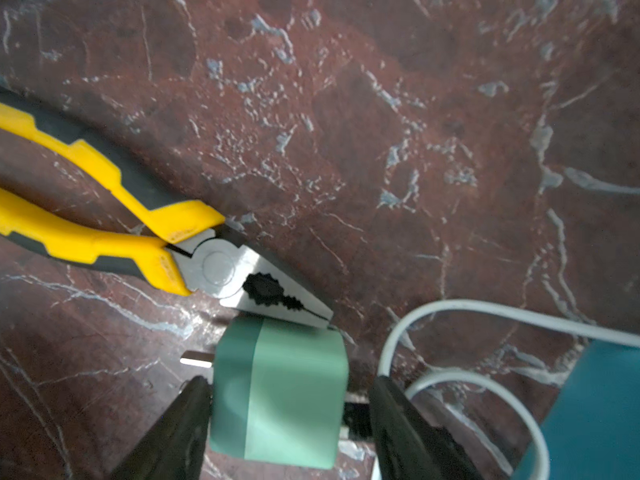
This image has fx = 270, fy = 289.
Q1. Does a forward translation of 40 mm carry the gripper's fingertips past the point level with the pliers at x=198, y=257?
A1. yes

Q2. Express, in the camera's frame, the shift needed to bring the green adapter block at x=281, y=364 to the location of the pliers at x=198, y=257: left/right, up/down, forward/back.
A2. left: 30 mm, up: 32 mm, forward: 9 mm

